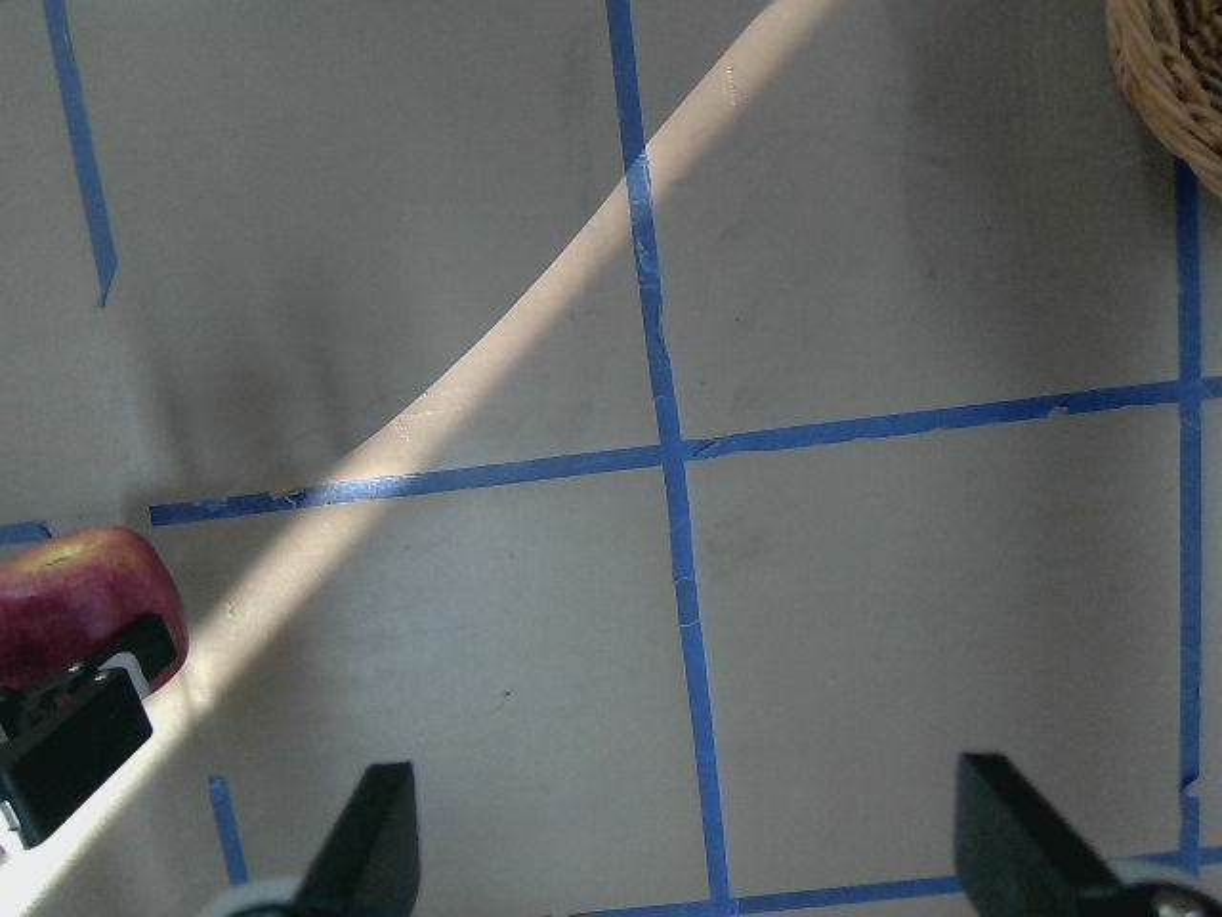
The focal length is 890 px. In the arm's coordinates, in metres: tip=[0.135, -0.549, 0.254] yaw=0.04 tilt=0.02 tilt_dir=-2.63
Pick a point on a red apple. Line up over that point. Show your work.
Red apple: pixel (83, 583)
Going straight down, the gripper lands at: (654, 514)
Gap right in the picture ≈ -0.228 m
Gap up in the picture ≈ -0.010 m
Picture right, in the arm's axes = (cos(yaw), sin(yaw)) = (cos(0.04), sin(0.04)) = (0.999, 0.040)
Picture up, in the arm's axes = (-sin(yaw), cos(yaw)) = (-0.040, 0.999)
Move = gap right · picture right + gap up · picture up = -0.228 · (0.999, 0.040) + (-0.010) · (-0.040, 0.999) = (-0.227, -0.019) m
Target = tip + move = (0.135, -0.549) + (-0.227, -0.019) = (-0.092, -0.568) m
Distance to move = √((-0.227)² + (-0.019)²) = 0.228 m
Lined up before the move (within 0.02 m)? 0.228 ≥ 0.02, so no
